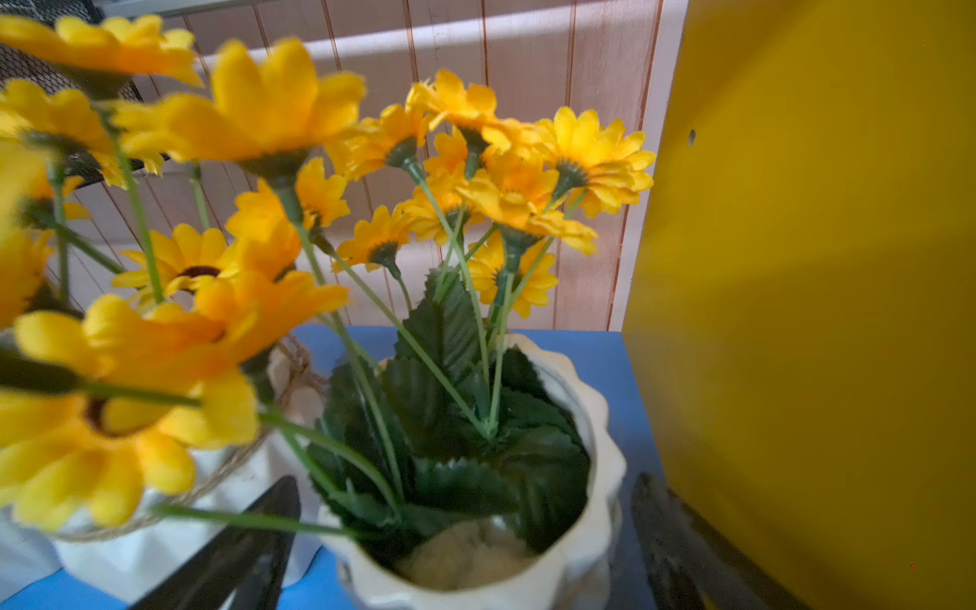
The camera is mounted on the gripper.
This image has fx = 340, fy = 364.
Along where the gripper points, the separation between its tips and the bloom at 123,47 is twenty-four millimetres.
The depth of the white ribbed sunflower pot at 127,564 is one hundred six millimetres.
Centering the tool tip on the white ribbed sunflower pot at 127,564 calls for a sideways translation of one hundred six millimetres to the left.
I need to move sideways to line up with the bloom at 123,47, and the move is seventy-four millimetres to the left.
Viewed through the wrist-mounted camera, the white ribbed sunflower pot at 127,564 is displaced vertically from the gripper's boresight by twenty-eight millimetres down.
